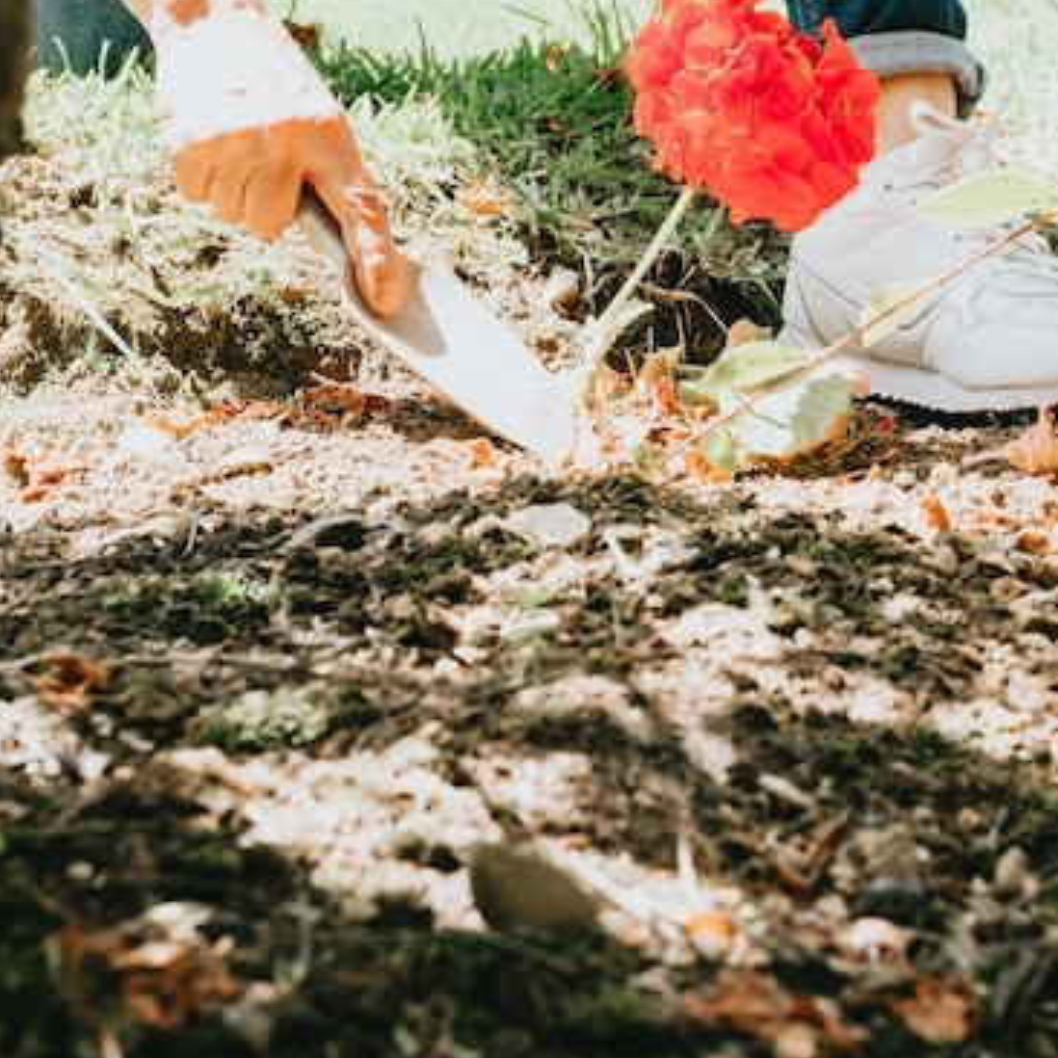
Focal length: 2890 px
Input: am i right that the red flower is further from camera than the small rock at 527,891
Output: yes
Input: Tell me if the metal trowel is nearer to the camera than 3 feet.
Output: no
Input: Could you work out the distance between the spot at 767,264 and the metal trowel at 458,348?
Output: 0.9 feet
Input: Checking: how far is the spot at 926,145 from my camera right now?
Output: 4.7 feet
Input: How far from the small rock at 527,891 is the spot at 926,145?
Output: 2.1 feet
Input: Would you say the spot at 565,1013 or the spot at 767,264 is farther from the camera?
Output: the spot at 767,264
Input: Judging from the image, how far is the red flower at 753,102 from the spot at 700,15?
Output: 0.2 feet
